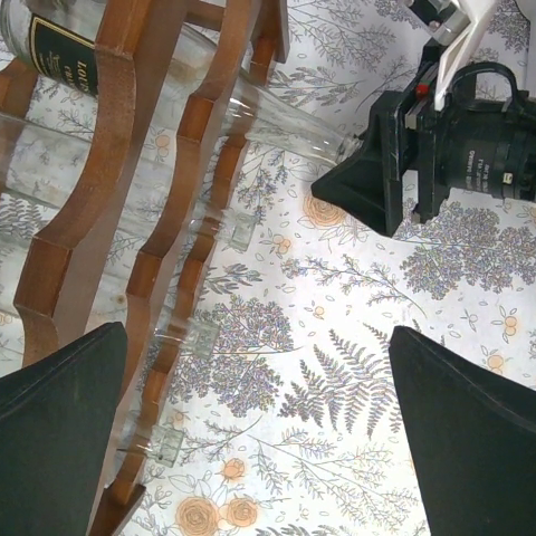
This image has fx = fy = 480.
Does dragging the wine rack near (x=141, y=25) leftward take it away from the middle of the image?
yes

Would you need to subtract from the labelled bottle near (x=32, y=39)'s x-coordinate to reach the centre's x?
no

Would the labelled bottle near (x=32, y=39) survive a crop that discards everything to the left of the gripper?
no

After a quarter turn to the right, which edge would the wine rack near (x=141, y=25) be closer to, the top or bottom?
top

